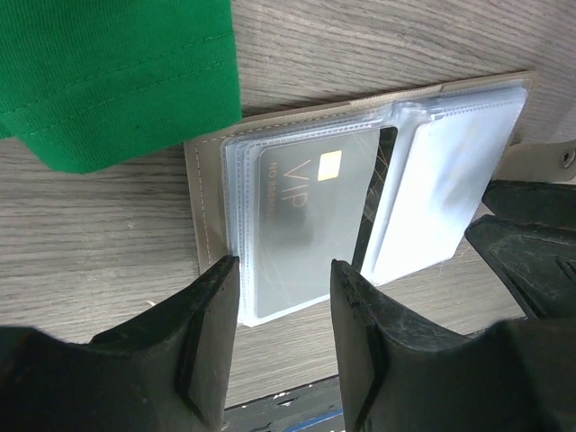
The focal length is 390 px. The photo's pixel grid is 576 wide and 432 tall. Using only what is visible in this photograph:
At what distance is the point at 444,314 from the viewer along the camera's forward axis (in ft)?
1.022

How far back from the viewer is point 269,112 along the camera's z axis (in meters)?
0.126

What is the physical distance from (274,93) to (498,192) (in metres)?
0.144

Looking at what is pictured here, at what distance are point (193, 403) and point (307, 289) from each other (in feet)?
0.339

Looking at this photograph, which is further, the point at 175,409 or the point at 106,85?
the point at 106,85

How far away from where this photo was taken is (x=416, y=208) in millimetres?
175

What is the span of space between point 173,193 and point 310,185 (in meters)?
0.047

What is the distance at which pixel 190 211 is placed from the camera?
0.450ft

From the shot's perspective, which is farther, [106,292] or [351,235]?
[351,235]

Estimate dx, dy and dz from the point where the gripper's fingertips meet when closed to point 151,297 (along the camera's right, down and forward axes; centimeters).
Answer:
(-5.2, 1.4, 0.5)

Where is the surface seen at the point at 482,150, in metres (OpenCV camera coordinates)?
(0.088, -0.029, 0.174)

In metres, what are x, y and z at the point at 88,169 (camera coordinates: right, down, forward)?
(-0.050, -0.012, 0.097)

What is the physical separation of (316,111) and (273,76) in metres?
0.020

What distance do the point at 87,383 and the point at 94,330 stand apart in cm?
12.2

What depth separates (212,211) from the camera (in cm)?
13.4

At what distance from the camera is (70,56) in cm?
8.1

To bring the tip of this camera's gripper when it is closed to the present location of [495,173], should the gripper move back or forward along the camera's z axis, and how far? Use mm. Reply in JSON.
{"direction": "forward", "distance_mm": 55}

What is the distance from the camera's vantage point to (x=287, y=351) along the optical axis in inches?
9.16

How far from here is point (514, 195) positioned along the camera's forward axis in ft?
0.661

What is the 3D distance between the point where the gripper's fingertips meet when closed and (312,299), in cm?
4.2

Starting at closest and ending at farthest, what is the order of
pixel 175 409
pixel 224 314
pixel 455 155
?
pixel 175 409
pixel 224 314
pixel 455 155

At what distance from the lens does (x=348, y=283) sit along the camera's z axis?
110mm

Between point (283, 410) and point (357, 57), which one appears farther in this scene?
point (283, 410)

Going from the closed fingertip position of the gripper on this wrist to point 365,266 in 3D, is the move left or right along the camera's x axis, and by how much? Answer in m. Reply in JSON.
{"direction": "right", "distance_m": 0.039}

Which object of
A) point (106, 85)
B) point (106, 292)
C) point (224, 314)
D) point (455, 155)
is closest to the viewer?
point (106, 85)

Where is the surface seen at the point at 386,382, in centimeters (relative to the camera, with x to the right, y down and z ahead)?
(1.6, 2.7, 6.3)

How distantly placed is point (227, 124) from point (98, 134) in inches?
1.23
